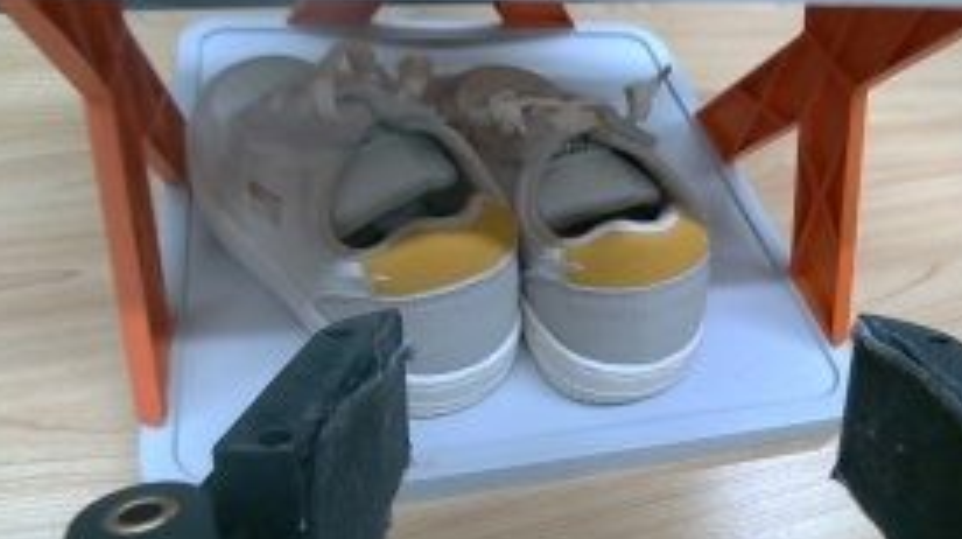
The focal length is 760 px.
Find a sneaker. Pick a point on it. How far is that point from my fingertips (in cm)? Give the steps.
Where the fingertips would meet: pixel (617, 373), depth: about 11.4 cm
Sneaker: pixel (355, 204), depth: about 21.5 cm
Ahead = object depth - fingertip depth = 21.5 - 11.4 = 10.1 cm
Right of the fingertips: about -6.6 cm
Down from the fingertips: about -4.1 cm
Straight-line distance = sqrt(ahead^2 + right^2 + down^2) = sqrt(10.1^2 + (-6.6)^2 + (-4.1)^2) = 12.7 cm
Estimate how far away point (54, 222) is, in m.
0.279
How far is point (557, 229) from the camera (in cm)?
23.6
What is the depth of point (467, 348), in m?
0.224
